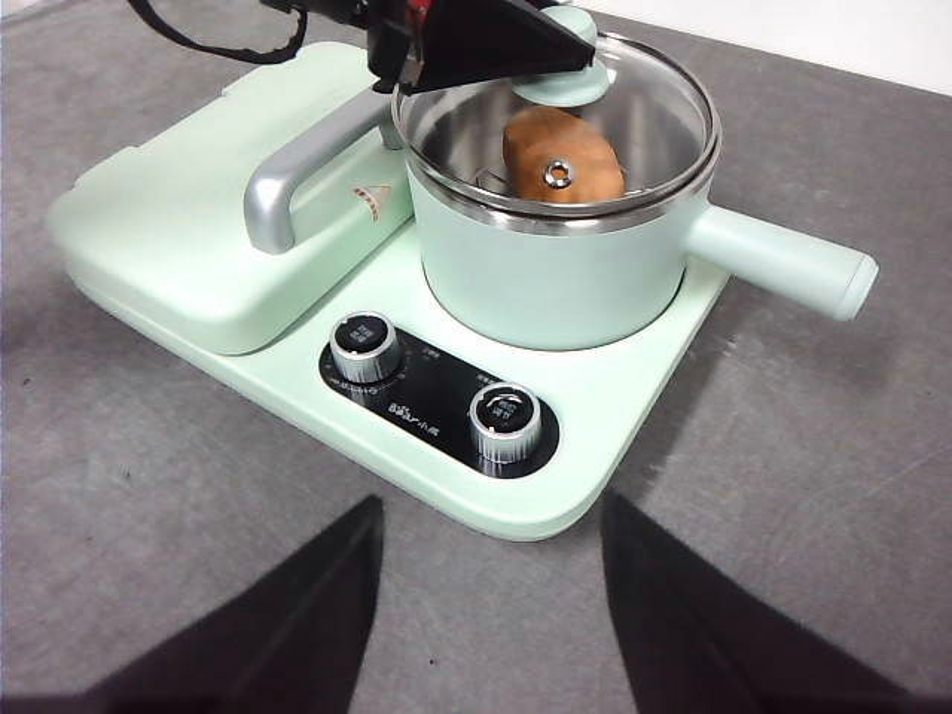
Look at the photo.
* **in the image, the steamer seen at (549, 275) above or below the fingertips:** above
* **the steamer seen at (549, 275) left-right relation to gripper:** right
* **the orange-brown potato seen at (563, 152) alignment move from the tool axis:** 4 centimetres to the right, then 5 centimetres up
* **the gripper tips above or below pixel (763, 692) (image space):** above
